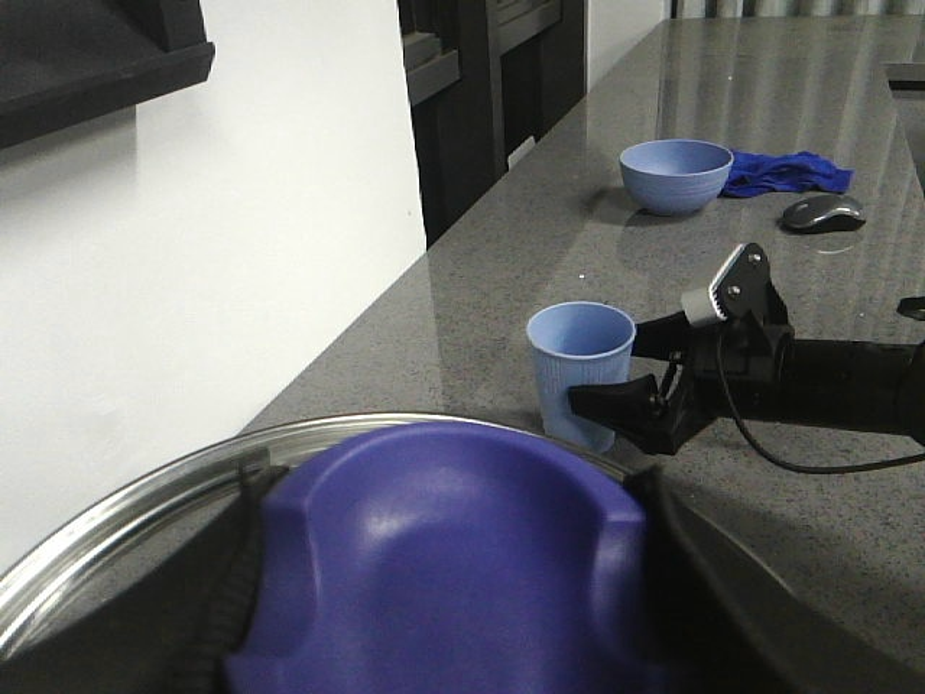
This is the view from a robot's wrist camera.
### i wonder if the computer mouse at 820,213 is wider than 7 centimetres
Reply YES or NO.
NO.

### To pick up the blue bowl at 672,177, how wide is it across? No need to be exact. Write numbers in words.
Thirteen centimetres.

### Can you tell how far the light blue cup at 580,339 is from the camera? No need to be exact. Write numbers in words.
Fifty-five centimetres.

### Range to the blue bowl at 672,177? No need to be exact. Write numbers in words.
Eighty-seven centimetres.

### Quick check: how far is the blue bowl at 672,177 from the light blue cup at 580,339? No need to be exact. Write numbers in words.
Forty-one centimetres.

